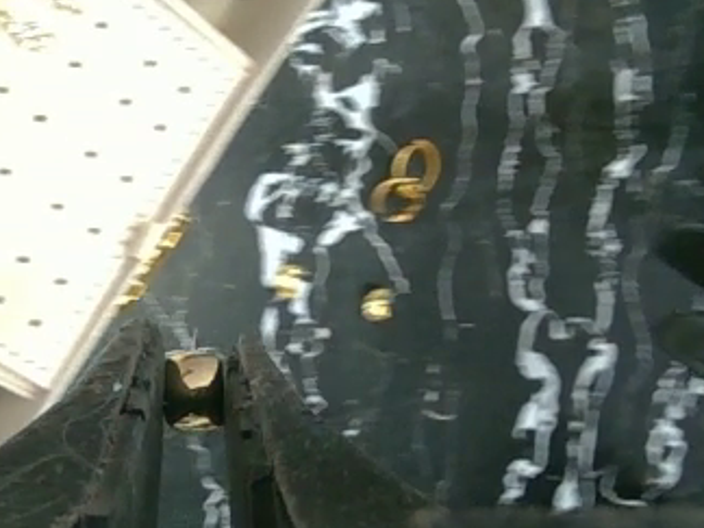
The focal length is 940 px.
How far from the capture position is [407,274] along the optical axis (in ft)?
1.367

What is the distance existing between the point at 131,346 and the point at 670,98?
1.362ft

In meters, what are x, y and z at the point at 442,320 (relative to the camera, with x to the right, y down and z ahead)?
(0.038, 0.025, 0.435)

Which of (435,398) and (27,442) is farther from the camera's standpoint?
(435,398)

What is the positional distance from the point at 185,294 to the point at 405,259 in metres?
0.105

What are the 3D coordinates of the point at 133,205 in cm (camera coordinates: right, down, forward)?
(-5.9, -1.6, 24.6)

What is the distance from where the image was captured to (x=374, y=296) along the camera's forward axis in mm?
408

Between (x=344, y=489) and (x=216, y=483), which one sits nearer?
(x=344, y=489)

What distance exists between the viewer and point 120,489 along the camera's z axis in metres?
0.082

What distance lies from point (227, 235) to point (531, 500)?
0.239 metres

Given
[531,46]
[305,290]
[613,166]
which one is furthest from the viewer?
[613,166]

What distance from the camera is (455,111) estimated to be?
41.0 centimetres

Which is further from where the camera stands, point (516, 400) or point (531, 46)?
point (516, 400)

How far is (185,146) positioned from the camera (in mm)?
251

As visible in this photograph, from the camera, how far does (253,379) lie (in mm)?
117

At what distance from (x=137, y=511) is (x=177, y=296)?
0.264 metres

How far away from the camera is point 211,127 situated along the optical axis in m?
0.254

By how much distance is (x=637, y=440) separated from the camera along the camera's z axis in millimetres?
542

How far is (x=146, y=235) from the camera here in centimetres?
24.9

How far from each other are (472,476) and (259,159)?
20.5 centimetres

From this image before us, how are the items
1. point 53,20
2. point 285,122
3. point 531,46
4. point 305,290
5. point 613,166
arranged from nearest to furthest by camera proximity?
1. point 53,20
2. point 285,122
3. point 305,290
4. point 531,46
5. point 613,166

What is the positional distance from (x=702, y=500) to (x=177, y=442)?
0.360m

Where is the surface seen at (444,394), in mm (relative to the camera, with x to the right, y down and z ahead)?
(40, 60, 448)
